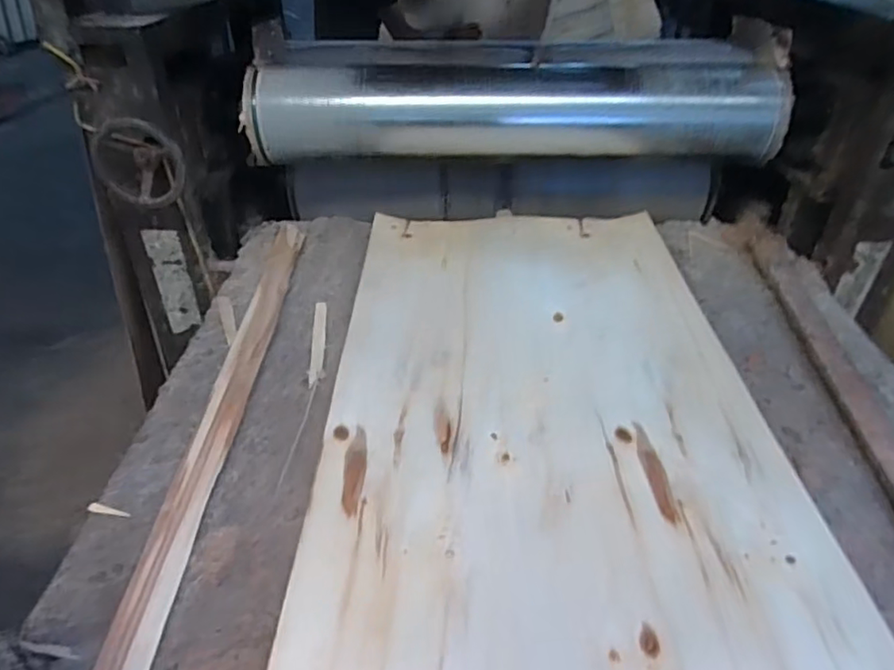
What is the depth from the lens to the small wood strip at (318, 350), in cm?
101.8
